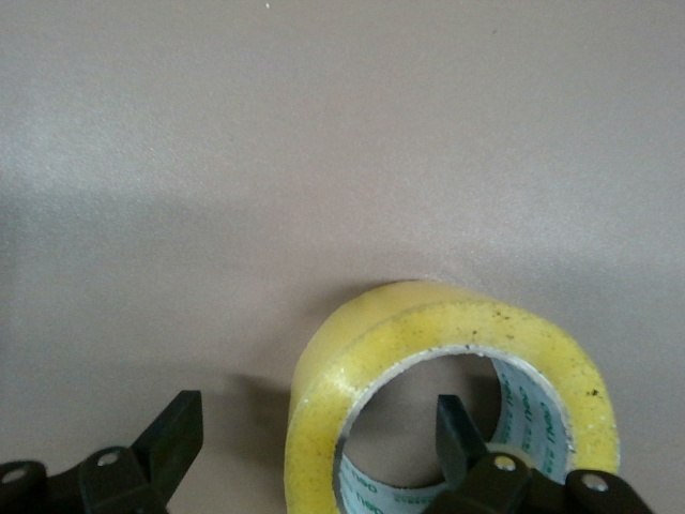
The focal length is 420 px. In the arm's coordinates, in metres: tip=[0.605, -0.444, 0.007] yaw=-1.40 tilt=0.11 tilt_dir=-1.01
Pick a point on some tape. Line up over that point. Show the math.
Tape: at (402, 323)
Where the gripper would land: (319, 418)
Gap right in the picture ≈ 0.025 m
Gap up in the picture ≈ 0.045 m
Picture right, in the arm's axes = (cos(yaw), sin(yaw)) = (cos(-1.40), sin(-1.40)) = (0.170, -0.985)
Picture up, in the arm's axes = (-sin(yaw), cos(yaw)) = (0.985, 0.170)
Move = gap right · picture right + gap up · picture up = 0.025 · (0.170, -0.985) + 0.045 · (0.985, 0.170) = (0.049, -0.017) m
Goal = tip + move = (0.605, -0.444) + (0.049, -0.017) = (0.654, -0.461) m
Distance to move = √(0.049² + (-0.017)²) = 0.052 m
Lined up to begin with (within 0.02 m)? 0.052 ≥ 0.02, so no
